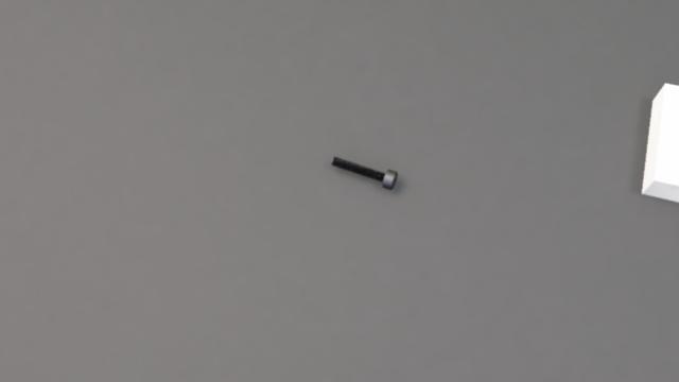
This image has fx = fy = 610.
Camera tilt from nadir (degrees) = 25 deg
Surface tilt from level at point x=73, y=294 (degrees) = 0 deg
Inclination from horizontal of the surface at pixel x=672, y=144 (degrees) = 0 deg
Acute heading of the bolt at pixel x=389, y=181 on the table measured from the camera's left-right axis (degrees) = 22 deg
